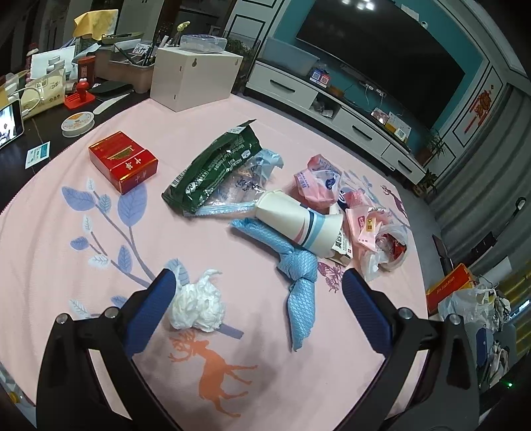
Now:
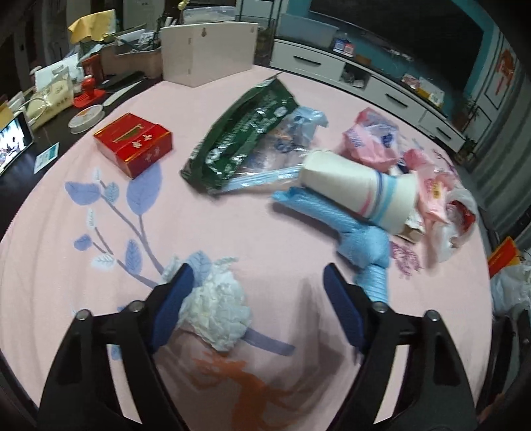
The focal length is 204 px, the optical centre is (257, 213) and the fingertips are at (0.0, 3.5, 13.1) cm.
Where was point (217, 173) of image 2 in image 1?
[193, 201]
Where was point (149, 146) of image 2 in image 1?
[139, 169]
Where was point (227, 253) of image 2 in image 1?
[197, 262]
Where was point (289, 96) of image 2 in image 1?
[255, 141]
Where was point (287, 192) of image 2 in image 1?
[243, 220]
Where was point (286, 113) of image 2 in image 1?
[250, 155]
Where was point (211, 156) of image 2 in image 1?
[190, 188]
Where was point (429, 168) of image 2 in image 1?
[364, 207]
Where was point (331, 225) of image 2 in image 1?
[273, 248]
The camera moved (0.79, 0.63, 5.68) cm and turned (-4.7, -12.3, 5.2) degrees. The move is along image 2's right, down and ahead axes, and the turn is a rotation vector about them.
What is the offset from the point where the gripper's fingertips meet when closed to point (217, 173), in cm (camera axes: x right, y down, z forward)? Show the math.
In image 1: (193, 201)
Lens distortion: too large to triangulate
Depth by eye ≈ 15.5 cm
Right of the camera ≈ -3.1 cm
Down from the camera ≈ -3.2 cm
Offset = (right, down, depth) − fingertips = (-3.1, -3.2, 15.5) − (0.0, 3.5, 13.1) = (-3.1, -6.7, 2.4) cm
If I closed now, would that point be between the fingertips? no
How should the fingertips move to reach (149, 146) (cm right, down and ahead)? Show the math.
In image 1: (139, 169)
Lens distortion: too large to triangulate
Depth by eye ≈ 16.7 cm
Right of the camera ≈ -10.2 cm
Down from the camera ≈ -6.4 cm
Offset = (right, down, depth) − fingertips = (-10.2, -6.4, 16.7) − (0.0, 3.5, 13.1) = (-10.2, -9.9, 3.6) cm
If I closed now, would that point be between the fingertips? no
